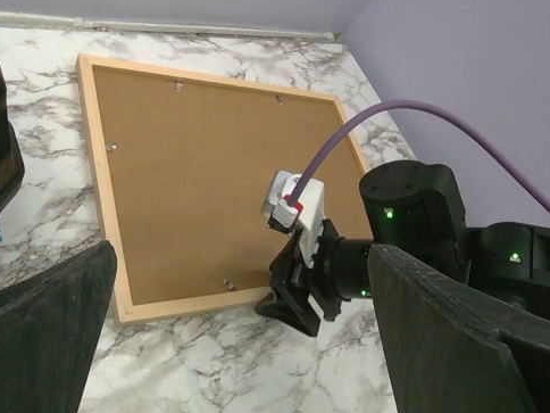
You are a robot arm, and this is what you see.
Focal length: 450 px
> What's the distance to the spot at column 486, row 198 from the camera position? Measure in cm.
Approximately 80.7 cm.
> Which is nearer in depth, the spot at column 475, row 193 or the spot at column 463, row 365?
The spot at column 463, row 365.
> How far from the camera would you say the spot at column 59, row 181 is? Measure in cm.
Approximately 46.9 cm.
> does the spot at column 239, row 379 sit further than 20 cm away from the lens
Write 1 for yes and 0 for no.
1
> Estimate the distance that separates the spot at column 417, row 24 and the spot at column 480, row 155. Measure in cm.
Approximately 27.2 cm.
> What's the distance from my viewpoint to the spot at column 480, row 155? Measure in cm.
Approximately 80.2 cm.
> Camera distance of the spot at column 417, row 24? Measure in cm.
Approximately 83.8 cm.
